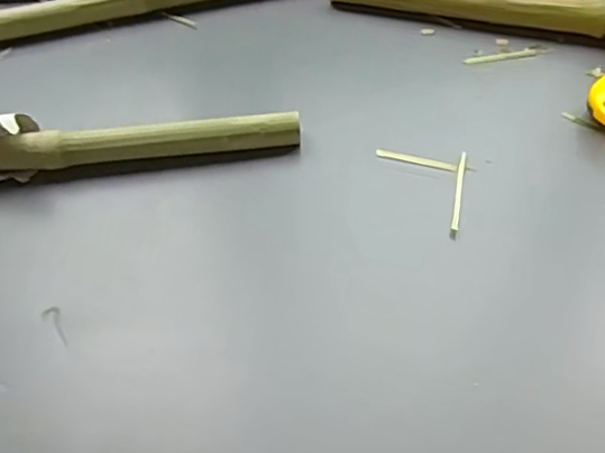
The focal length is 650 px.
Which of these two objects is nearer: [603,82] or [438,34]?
[603,82]

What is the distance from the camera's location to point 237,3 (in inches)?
18.65

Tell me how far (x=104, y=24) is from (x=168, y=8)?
4.5 centimetres

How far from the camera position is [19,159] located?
0.353m

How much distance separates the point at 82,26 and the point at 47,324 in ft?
0.764

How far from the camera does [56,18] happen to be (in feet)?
1.418

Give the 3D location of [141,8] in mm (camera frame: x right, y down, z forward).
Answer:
(-110, -150, 451)

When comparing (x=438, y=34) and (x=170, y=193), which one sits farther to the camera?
(x=438, y=34)

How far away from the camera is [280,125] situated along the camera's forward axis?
36.3 centimetres

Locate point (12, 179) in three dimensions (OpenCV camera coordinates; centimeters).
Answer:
(-15.8, -2.5, 36.0)

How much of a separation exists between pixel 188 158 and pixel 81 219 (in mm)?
67

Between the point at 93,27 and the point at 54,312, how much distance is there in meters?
0.230

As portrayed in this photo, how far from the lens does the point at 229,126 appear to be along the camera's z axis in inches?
14.14

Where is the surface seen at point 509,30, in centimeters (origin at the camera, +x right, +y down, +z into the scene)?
(14.1, -13.3, 43.9)

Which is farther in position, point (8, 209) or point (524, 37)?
point (524, 37)

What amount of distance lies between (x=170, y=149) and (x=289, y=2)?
0.568 ft

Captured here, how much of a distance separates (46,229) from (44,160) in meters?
0.042

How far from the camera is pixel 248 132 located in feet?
1.186

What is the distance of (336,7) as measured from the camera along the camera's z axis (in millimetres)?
466

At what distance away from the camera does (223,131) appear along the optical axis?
35.9cm

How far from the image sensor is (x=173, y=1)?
0.457 m
